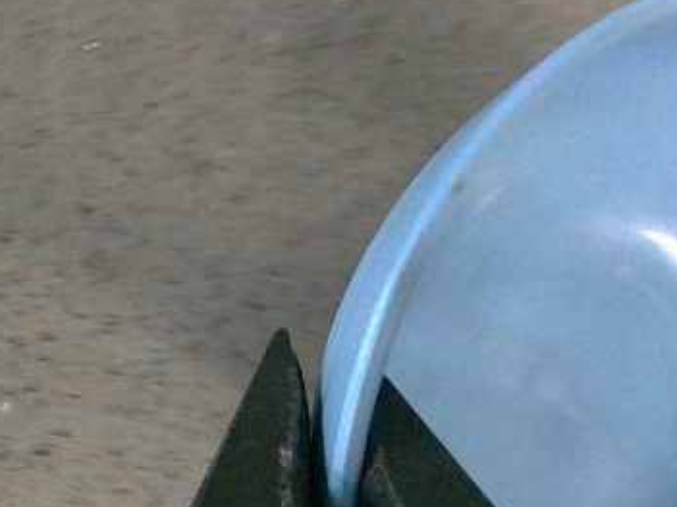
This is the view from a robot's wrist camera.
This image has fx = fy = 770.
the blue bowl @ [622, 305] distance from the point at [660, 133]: 3.2 centimeters
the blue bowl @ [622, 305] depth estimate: 14.6 centimeters
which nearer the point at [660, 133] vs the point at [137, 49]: the point at [660, 133]
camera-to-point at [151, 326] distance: 18.9 centimeters
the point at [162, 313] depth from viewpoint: 19.1 centimeters
